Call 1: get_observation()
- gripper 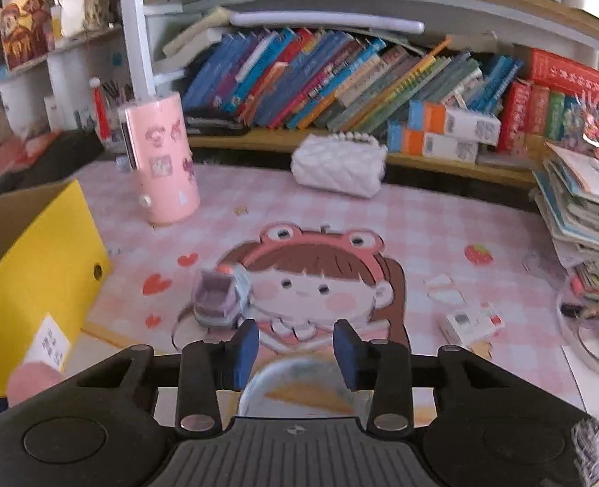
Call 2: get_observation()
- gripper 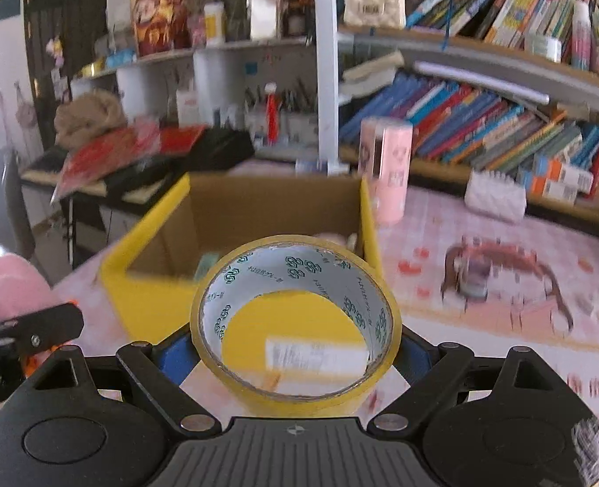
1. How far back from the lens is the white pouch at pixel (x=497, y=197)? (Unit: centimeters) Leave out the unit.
52.8
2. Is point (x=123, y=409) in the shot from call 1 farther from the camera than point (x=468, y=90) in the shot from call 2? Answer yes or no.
No.
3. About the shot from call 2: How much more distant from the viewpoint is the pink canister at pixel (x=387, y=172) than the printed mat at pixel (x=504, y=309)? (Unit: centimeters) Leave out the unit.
12.3
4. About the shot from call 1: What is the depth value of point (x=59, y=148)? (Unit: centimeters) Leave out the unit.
60.7
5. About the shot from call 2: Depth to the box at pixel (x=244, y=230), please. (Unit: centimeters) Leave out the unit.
45.7
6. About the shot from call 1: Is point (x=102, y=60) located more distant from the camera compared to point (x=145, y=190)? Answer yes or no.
Yes.
